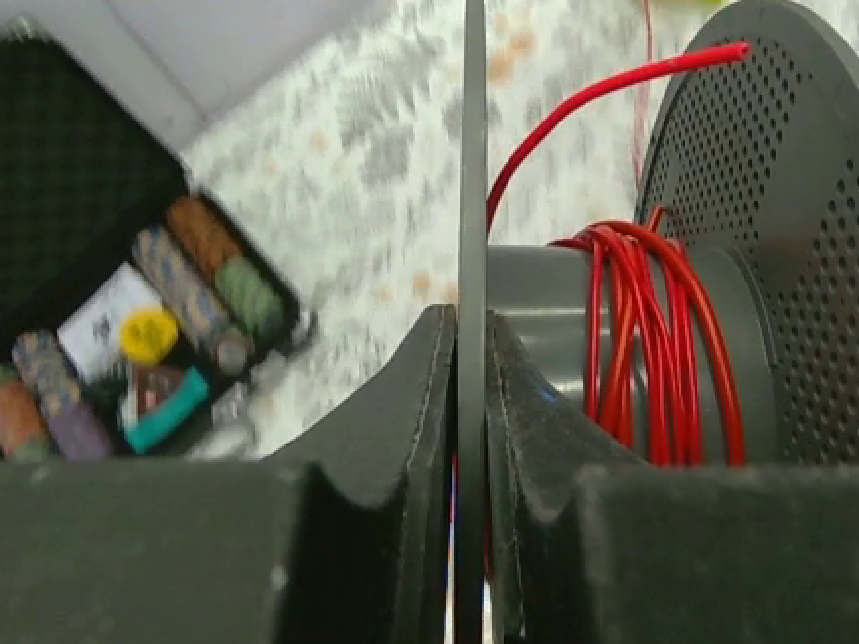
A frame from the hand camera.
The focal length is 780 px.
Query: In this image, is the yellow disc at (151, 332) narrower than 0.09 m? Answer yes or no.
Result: yes
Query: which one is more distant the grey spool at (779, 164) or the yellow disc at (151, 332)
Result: the yellow disc
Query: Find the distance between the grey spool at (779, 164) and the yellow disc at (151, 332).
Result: approx. 66 cm
